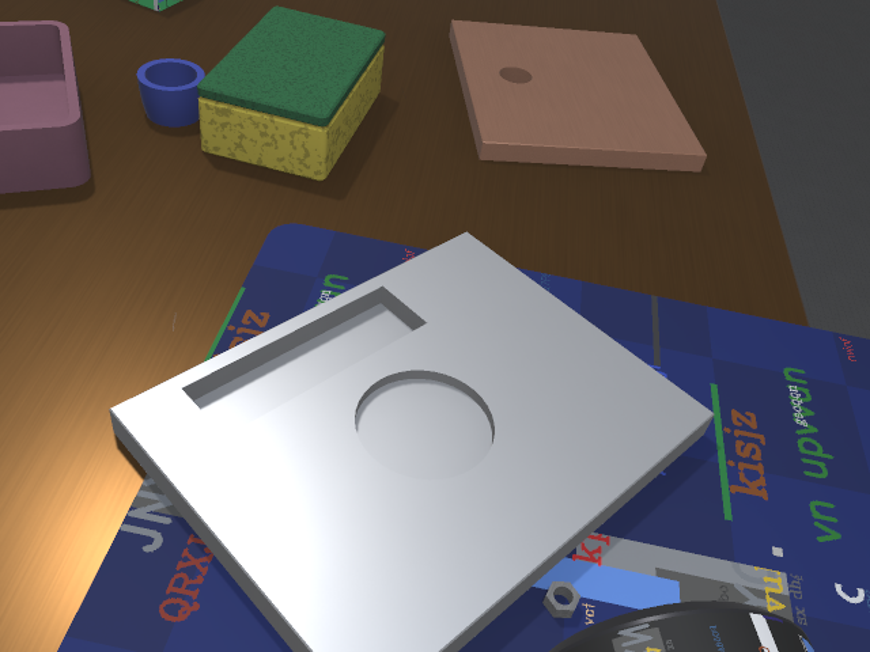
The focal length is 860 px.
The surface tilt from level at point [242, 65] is 0°.
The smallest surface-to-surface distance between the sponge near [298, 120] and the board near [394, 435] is 78 millimetres.
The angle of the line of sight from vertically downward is 47°.
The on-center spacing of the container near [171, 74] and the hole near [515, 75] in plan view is 193 millimetres.
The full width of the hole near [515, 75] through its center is 20 millimetres.
